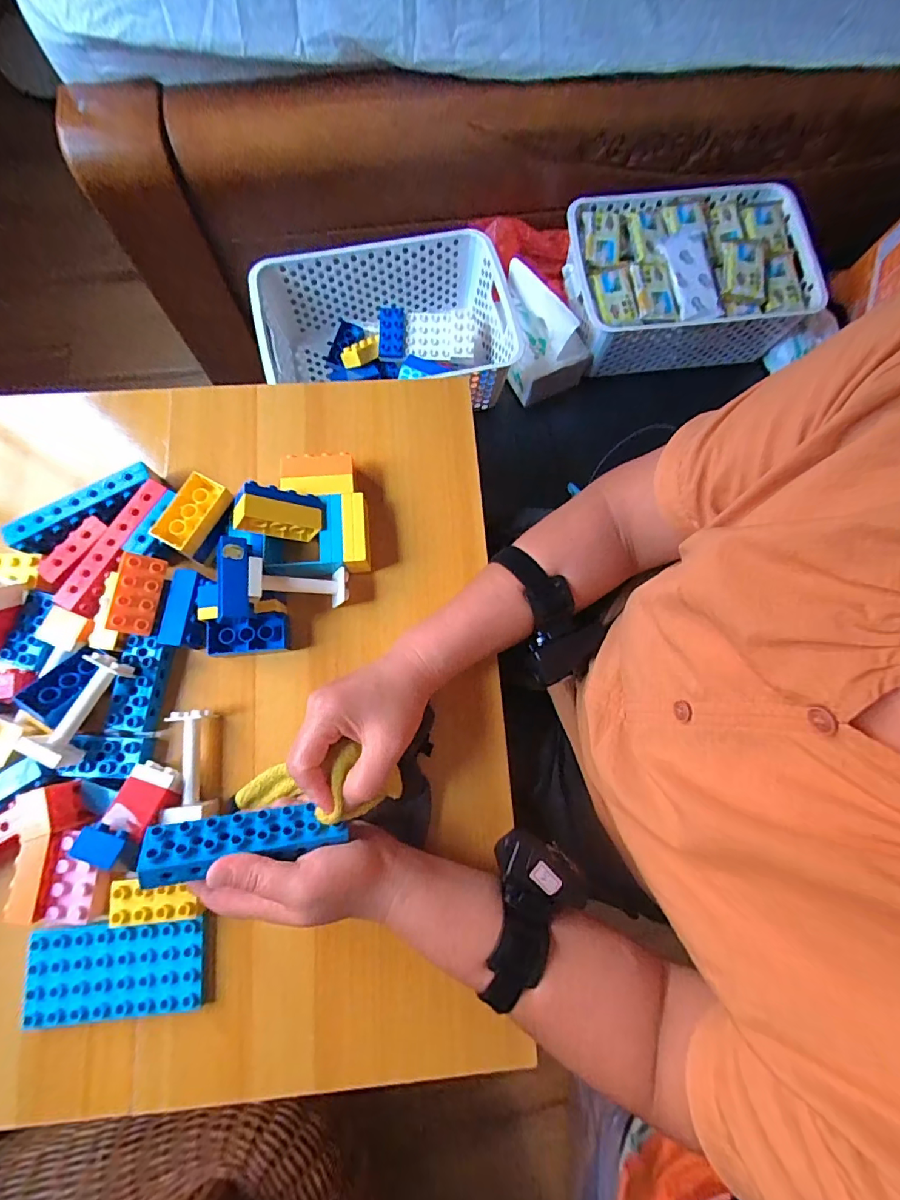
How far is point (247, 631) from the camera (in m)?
0.396
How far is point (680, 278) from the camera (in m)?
0.620
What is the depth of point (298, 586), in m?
0.393
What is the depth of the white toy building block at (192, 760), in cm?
38.6
